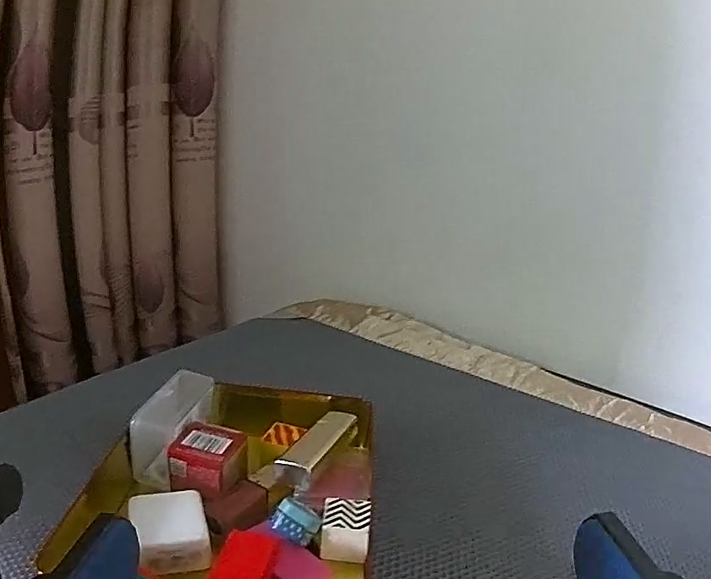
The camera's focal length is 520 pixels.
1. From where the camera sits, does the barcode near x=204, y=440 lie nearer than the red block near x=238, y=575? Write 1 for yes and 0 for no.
0
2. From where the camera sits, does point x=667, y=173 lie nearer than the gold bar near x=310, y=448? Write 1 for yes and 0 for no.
0
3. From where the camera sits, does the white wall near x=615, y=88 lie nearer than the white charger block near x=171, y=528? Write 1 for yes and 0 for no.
0
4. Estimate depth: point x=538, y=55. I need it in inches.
21.6 in
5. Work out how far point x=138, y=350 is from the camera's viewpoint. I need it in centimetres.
88.5 cm
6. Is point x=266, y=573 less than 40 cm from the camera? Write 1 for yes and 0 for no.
1
